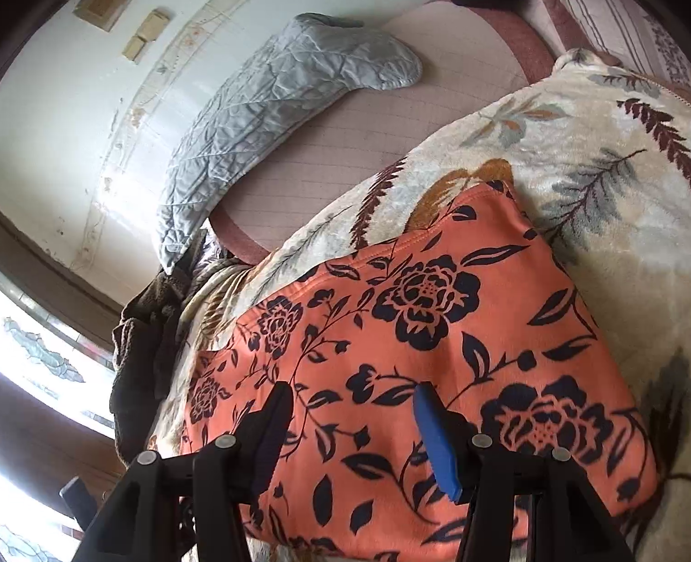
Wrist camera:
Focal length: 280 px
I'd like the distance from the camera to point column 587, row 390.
8.2 centimeters
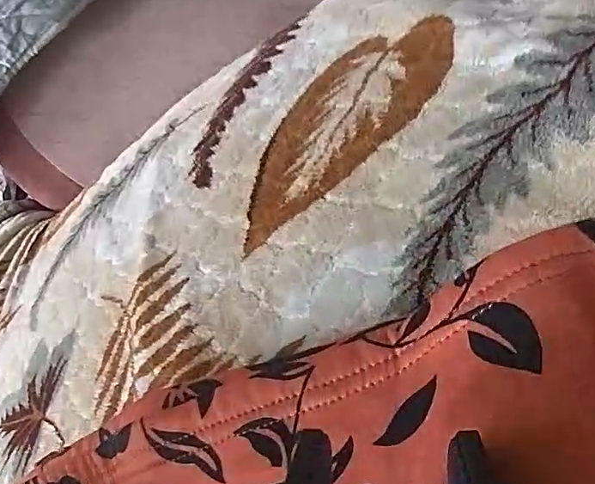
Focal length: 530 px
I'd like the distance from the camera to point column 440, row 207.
21.7 centimeters
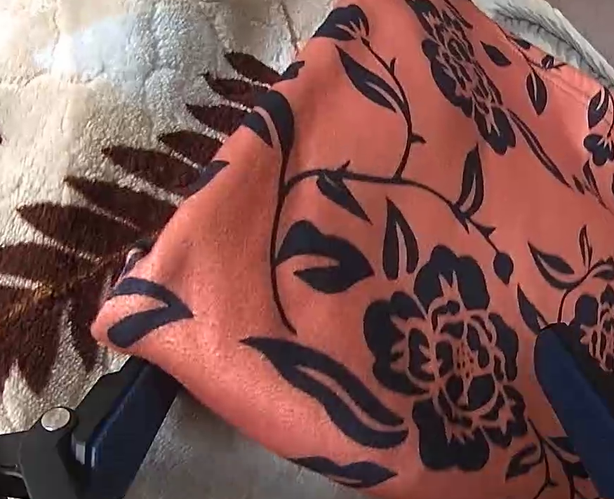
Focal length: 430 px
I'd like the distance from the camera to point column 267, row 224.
10.4 centimeters
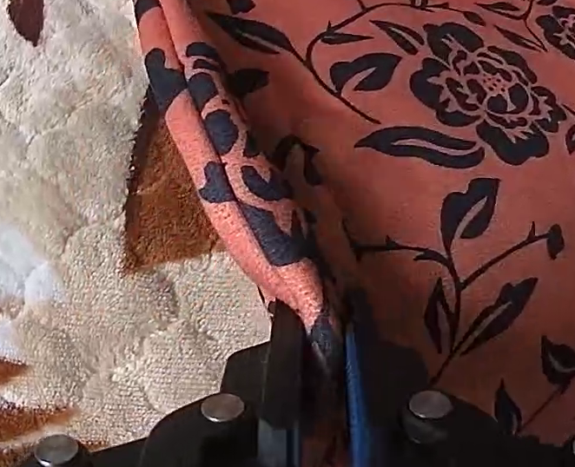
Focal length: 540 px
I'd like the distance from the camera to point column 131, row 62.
16.9 centimeters
